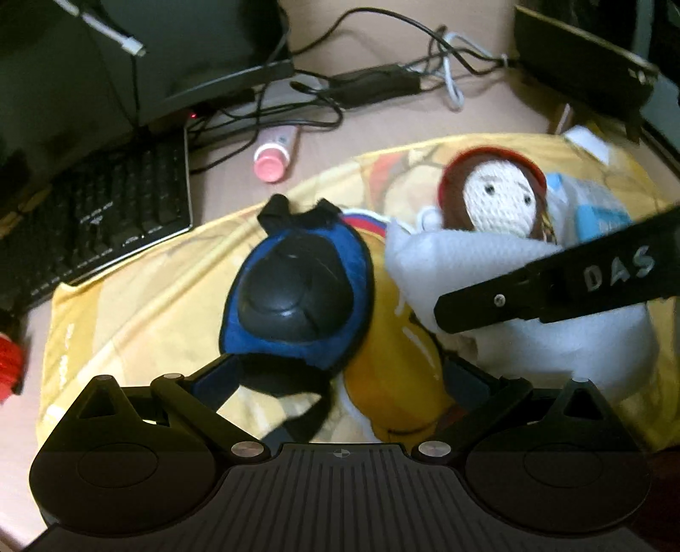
Prompt: What's the distance from my viewpoint to the yellow cloth seen at [140, 305] (mm)?
Response: 228

Prompt: What's the distance from my viewpoint to point [498, 261] (mm)?
Response: 123

Prompt: What's the distance from my viewpoint to the bench seen at [221, 199] (mm)?
Response: 287

Prompt: What's the distance from my viewpoint to the yellow toy seen at [391, 373] (mm)?
Response: 179

Prompt: What's the distance from my viewpoint to point [185, 422] (mm)?
Response: 73

Prompt: What's the distance from my viewpoint to point [314, 238] (mm)?
Response: 219

